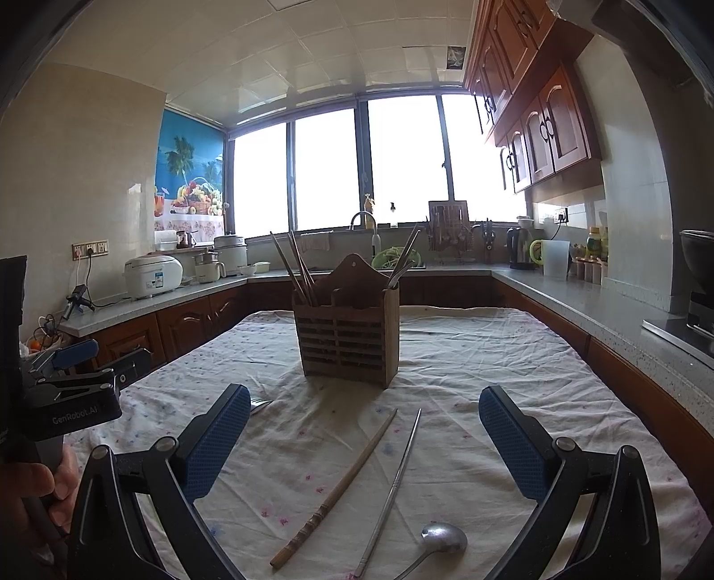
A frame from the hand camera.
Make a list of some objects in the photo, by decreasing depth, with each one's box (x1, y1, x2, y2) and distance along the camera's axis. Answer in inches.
- silver faucet: [349, 211, 382, 258]; 71.5 in
- white rice cooker: [213, 234, 248, 276]; 71.5 in
- black electric kettle: [506, 227, 536, 270]; 50.2 in
- white rice cooker: [124, 254, 183, 298]; 42.8 in
- clear plastic pitcher: [530, 240, 570, 280]; 35.6 in
- wooden utensil holder: [293, 285, 399, 388]; 15.2 in
- silver fork: [250, 398, 273, 416]; 12.8 in

